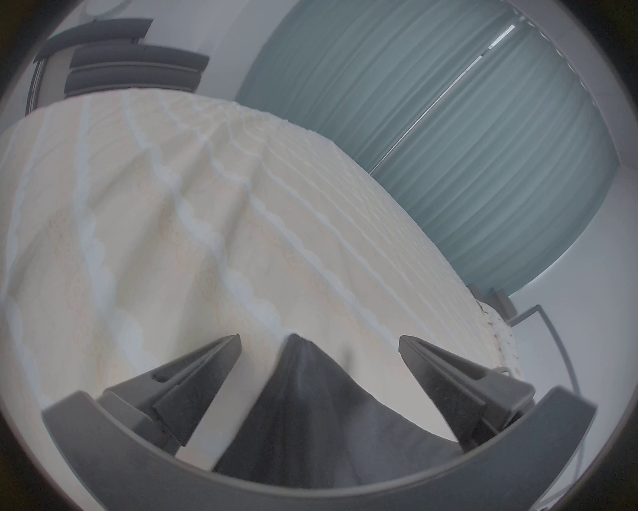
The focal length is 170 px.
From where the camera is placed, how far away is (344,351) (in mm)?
130

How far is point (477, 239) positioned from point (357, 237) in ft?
4.796

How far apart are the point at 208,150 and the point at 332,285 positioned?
0.217 meters

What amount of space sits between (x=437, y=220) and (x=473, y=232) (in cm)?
33.0

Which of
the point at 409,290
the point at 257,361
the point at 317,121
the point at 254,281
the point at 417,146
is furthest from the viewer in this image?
the point at 317,121

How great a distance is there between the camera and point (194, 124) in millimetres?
182

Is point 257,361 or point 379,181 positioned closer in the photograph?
point 257,361

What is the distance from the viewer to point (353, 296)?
179 millimetres

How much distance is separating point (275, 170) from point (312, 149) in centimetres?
32.0

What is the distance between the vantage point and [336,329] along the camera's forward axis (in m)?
0.139

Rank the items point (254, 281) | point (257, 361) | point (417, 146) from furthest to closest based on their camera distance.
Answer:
point (417, 146), point (254, 281), point (257, 361)

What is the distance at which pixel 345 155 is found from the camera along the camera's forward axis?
0.868m

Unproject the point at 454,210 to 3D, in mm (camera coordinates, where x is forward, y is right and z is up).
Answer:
(1072, 1028, 341)

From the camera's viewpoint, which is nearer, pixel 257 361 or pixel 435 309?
pixel 257 361

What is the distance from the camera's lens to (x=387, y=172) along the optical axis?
3.824 ft

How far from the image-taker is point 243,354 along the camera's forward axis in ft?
0.284

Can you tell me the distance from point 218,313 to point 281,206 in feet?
0.470

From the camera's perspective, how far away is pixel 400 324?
7.94 inches

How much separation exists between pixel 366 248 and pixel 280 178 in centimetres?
17.1

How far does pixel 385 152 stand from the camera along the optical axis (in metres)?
1.106

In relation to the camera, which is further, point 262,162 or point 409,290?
point 409,290

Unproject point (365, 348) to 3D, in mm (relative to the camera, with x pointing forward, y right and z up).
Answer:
(144, 43, -86)

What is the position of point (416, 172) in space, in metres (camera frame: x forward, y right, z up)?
(1.081, 0.716, 0.604)
